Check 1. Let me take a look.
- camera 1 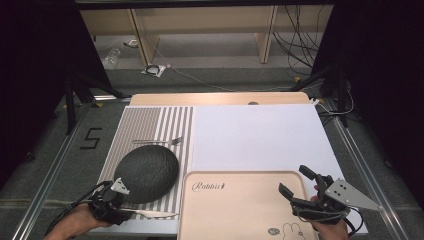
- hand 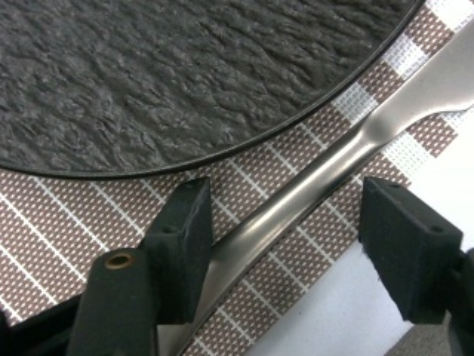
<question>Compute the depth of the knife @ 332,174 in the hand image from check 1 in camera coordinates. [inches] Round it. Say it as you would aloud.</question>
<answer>four inches</answer>
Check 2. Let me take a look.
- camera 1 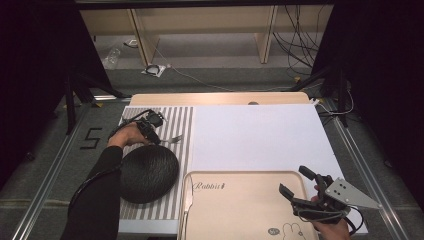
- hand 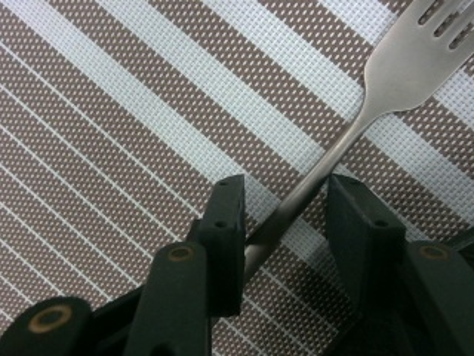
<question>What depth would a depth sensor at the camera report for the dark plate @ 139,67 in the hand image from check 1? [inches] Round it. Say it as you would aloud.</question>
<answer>four inches</answer>
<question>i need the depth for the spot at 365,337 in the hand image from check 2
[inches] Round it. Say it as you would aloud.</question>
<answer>three inches</answer>
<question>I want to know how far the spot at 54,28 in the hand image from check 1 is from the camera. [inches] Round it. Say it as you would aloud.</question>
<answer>four inches</answer>
